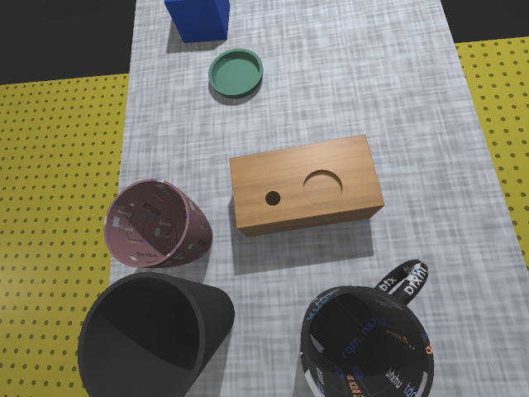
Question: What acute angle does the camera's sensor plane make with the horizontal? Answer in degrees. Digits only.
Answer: 18

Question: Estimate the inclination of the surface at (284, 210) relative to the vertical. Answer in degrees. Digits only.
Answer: 90

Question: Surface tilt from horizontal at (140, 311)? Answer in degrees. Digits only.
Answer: 84

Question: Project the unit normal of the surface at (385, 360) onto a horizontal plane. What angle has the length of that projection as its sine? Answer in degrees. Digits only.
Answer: 86

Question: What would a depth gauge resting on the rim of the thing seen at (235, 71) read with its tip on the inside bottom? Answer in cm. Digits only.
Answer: 0.9

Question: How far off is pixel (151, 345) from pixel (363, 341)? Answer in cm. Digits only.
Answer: 16.7

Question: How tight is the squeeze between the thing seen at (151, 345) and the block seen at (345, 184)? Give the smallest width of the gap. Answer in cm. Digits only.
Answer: 4.9

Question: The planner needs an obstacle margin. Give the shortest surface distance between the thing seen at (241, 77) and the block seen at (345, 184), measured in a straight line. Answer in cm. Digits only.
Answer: 9.2

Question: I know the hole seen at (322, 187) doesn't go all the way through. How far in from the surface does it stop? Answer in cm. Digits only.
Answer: 0.4

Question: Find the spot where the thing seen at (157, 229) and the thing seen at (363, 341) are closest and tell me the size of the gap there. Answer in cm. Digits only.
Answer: 9.4

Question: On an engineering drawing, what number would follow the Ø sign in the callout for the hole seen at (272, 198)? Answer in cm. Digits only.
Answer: 1.3

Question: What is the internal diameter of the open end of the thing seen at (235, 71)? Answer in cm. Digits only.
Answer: 5.5

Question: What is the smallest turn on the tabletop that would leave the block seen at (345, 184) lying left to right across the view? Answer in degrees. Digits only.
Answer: 8

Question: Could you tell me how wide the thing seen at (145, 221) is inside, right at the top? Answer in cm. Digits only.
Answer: 6.0

